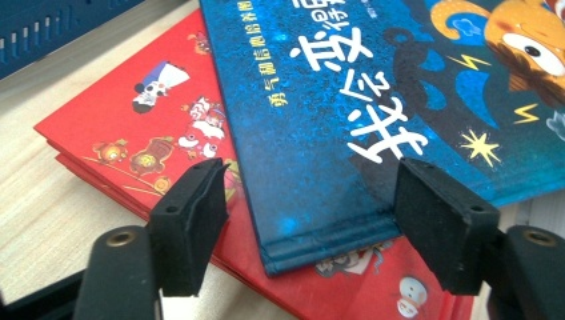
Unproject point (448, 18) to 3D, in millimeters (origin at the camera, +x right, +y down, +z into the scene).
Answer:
(105, -89, 180)

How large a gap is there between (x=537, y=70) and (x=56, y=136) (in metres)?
0.251

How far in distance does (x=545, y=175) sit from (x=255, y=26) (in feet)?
0.522

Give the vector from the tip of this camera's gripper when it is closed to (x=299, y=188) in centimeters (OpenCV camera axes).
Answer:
(-0.4, 0.5, 0.3)

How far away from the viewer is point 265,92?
5.35 inches

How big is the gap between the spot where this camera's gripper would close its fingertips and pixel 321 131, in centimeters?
2.6

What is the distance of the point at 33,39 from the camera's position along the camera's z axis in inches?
6.72

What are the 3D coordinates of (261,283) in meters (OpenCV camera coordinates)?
(-0.006, 0.038, 0.088)

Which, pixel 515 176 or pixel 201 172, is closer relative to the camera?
pixel 201 172

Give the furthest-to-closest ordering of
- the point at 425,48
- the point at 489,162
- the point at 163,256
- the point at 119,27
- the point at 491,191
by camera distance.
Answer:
the point at 119,27, the point at 425,48, the point at 489,162, the point at 491,191, the point at 163,256

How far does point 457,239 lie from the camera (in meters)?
0.065

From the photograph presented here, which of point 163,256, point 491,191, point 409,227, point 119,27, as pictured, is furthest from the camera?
point 119,27

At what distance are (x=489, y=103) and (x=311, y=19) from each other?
106 millimetres

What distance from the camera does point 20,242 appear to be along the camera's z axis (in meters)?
0.119

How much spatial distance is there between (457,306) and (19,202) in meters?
0.189

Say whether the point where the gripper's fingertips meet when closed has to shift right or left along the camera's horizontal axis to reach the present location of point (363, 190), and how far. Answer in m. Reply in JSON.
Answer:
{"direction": "right", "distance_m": 0.019}

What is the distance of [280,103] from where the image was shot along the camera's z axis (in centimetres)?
13.4

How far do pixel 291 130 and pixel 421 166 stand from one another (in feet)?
0.190

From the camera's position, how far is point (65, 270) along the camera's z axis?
0.117m

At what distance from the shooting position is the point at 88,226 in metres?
0.126

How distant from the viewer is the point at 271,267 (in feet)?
0.281

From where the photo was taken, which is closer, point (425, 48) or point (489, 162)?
point (489, 162)

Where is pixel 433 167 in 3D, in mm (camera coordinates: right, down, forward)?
(46, 2, 86)

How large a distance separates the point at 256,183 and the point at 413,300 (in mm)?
78

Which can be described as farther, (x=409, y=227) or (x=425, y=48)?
(x=425, y=48)

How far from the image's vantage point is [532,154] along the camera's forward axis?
0.136 m

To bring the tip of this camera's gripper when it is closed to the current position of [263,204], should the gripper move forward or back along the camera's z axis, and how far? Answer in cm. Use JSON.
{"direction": "back", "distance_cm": 1.8}
